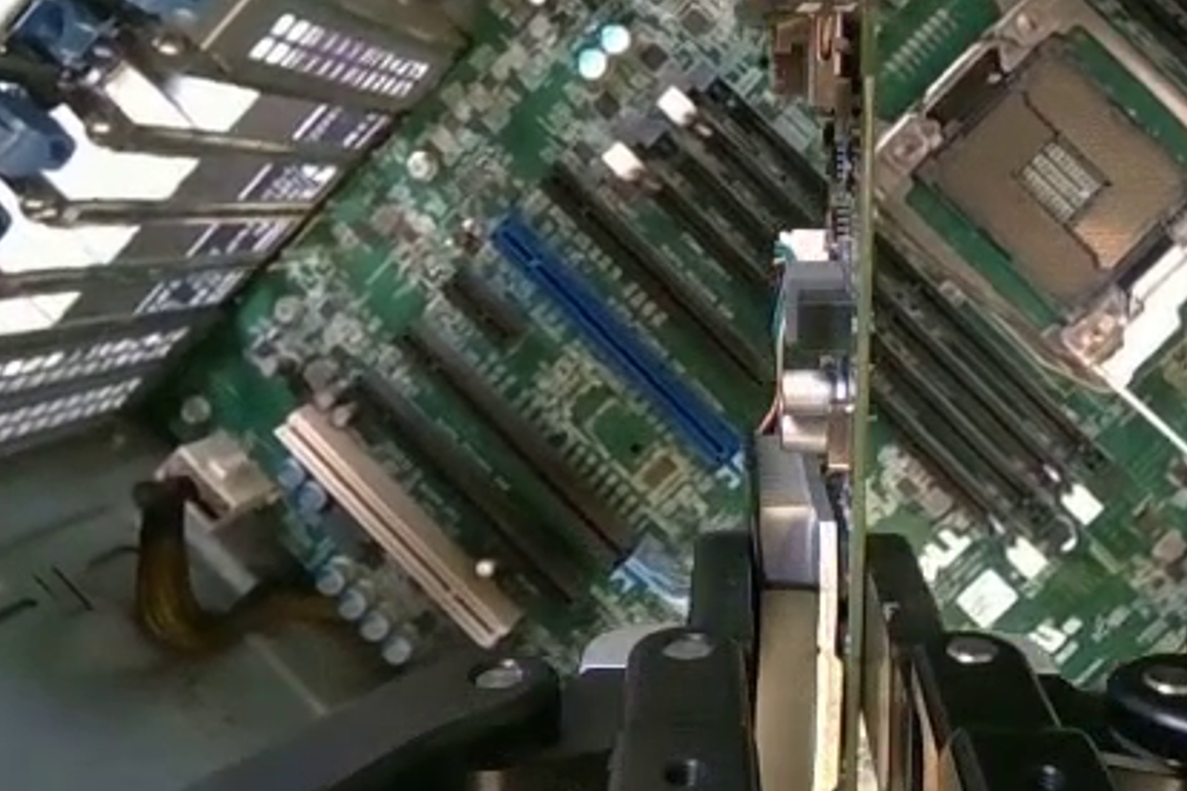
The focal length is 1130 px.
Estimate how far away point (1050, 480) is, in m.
0.301
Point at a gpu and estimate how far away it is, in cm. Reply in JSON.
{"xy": [821, 313], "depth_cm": 15.4}
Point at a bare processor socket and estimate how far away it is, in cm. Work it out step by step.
Pixel: (1062, 173)
Endpoints: (967, 293), (1166, 71)
Size in pixels = √((1166 − 967)² + (293 − 71)²) = 298 px
Real size ≈ 7.9 cm
Distance from the camera = focal length × real size ÷ size in pixels = 1130 × 7.9 ÷ 298 = 30.0 cm
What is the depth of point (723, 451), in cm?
30.7
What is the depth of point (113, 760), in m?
0.241
